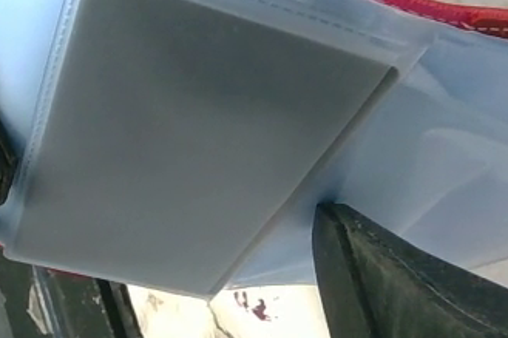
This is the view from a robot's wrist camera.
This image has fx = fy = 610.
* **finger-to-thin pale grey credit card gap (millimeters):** 49
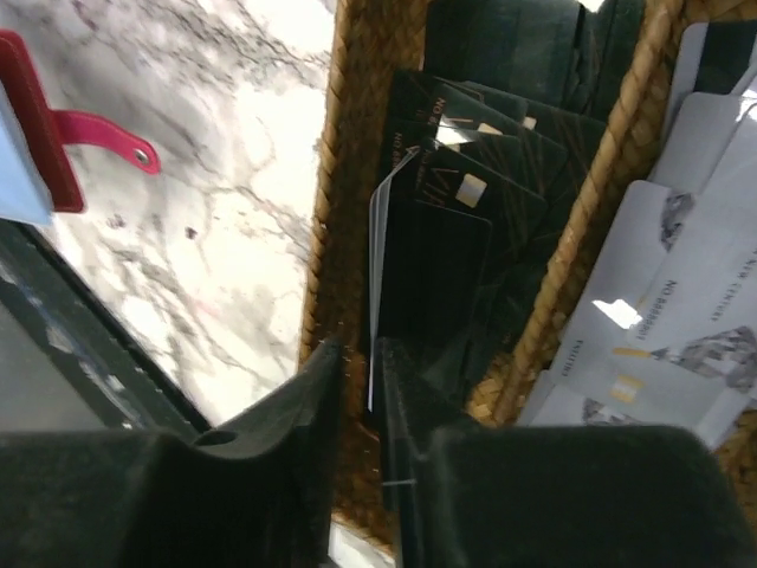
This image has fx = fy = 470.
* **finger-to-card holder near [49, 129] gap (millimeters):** 203
